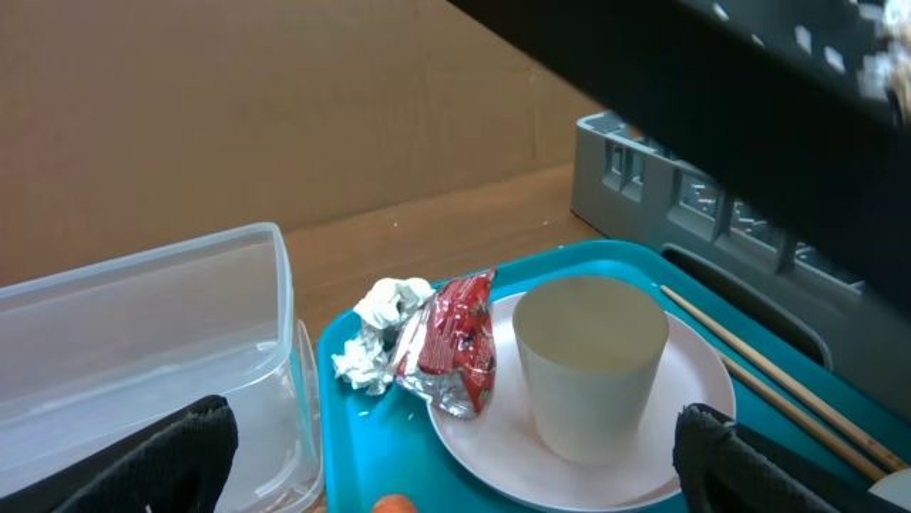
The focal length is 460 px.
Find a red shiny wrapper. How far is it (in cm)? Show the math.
Position in the image: (444, 354)
Edge pixels: (443, 409), (445, 286)
Span in the image = √((445 − 443)² + (409 − 286)²) = 123 px
True span ≈ 8.6 cm
Distance = focal length × true span / span in the image = 460 × 8.6 / 123 = 32.2 cm
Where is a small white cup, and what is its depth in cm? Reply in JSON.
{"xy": [590, 322], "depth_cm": 23.1}
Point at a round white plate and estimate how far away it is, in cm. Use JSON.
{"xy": [494, 443], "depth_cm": 27.4}
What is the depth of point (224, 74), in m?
0.504
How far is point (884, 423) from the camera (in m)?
0.250
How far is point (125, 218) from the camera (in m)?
0.539
